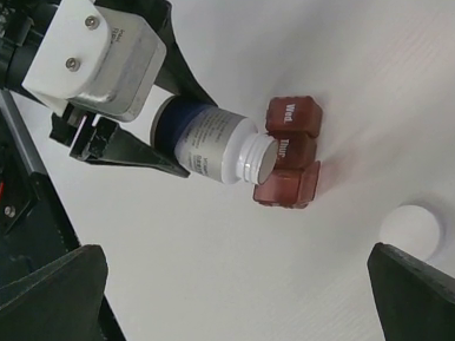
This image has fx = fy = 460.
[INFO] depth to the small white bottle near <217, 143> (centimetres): 31.3
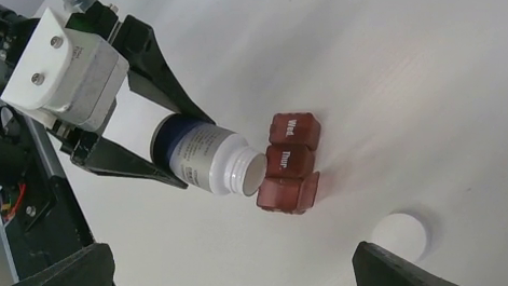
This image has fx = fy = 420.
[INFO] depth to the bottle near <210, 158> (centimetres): 30.8
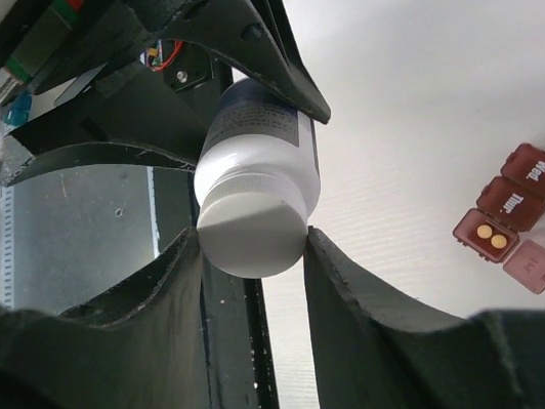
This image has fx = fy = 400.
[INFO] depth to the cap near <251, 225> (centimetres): 13.6
